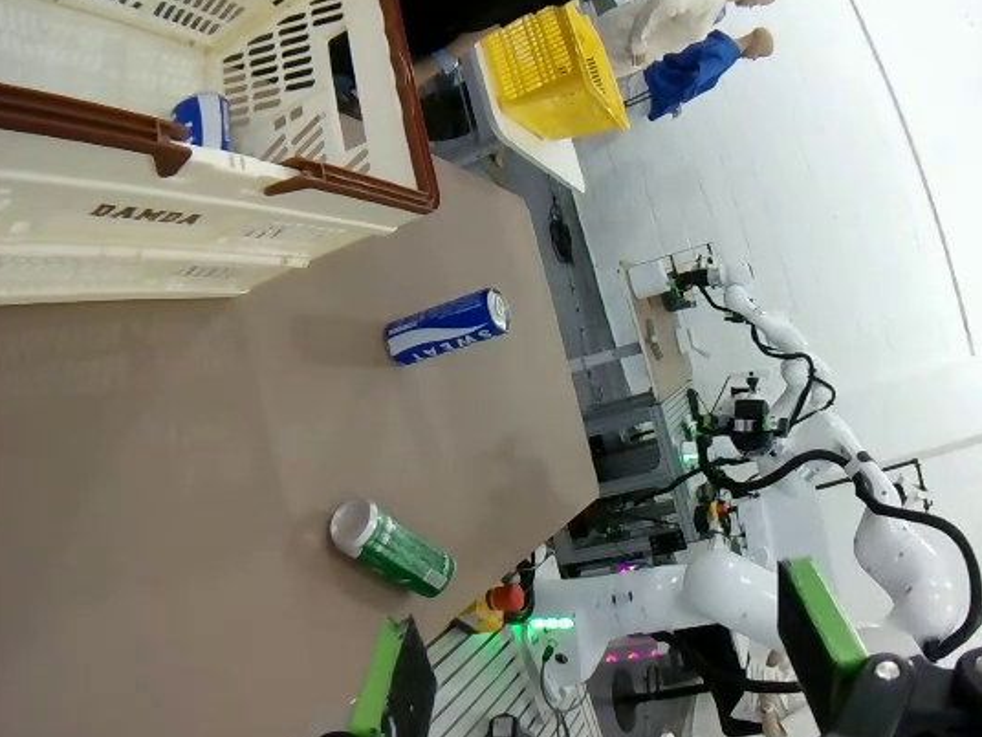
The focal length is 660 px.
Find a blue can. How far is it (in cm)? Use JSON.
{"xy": [447, 327], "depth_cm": 69.7}
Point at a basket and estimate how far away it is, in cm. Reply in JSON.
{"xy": [173, 204], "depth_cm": 28.7}
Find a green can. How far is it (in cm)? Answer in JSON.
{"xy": [391, 549], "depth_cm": 57.1}
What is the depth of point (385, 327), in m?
0.732
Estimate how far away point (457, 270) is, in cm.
95.3
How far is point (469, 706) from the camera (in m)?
0.886
